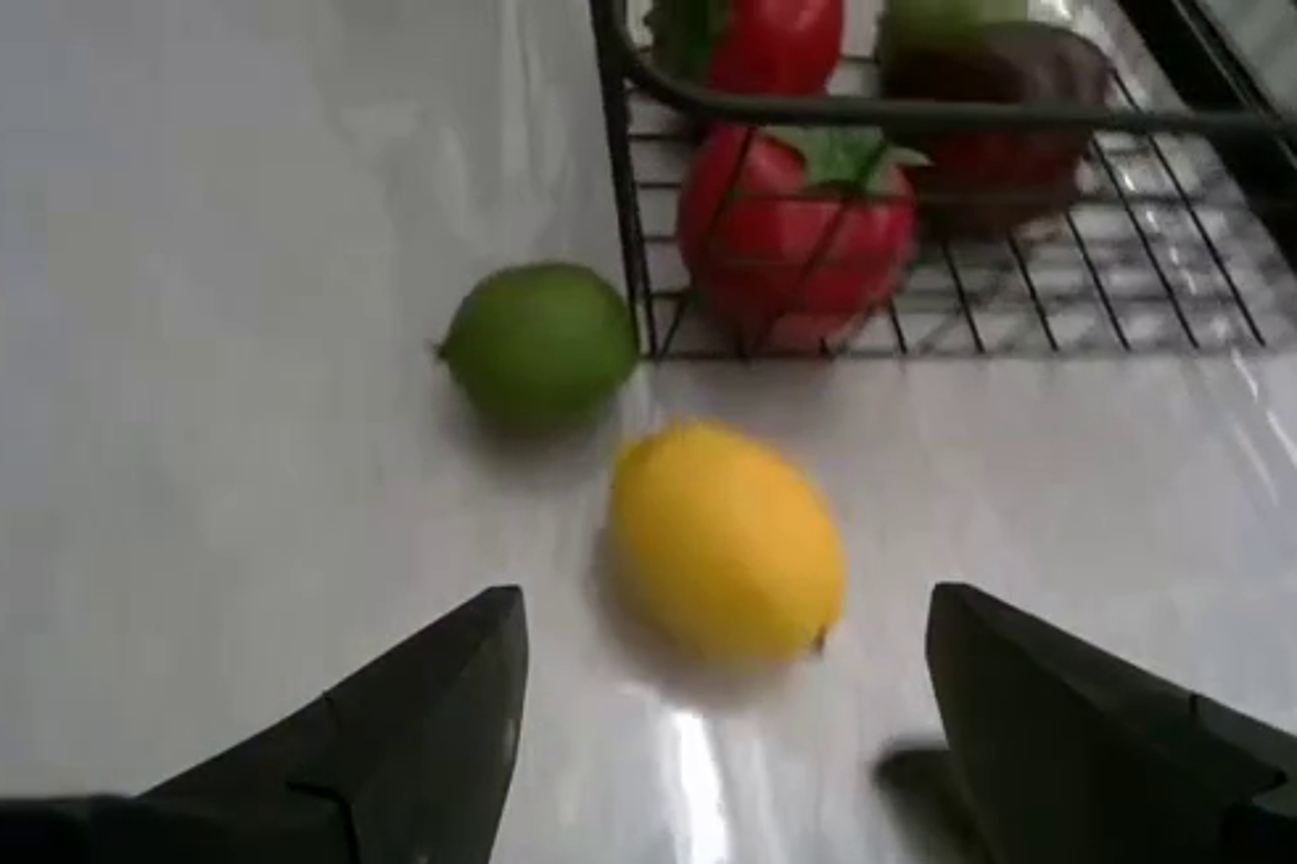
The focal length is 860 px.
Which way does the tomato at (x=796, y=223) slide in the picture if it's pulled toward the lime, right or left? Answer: Left.
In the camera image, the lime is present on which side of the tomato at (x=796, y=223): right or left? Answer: Left.
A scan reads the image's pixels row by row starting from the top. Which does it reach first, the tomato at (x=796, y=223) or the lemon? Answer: The tomato.
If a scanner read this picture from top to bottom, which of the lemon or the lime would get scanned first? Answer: The lime.
